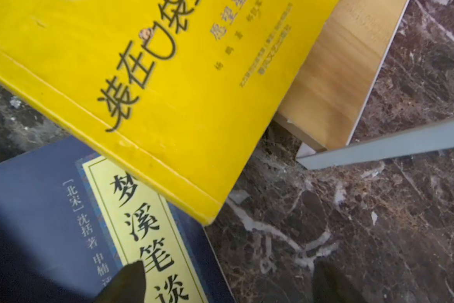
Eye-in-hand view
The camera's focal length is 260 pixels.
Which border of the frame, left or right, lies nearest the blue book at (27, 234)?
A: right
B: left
B
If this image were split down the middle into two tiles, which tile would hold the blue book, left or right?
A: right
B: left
B
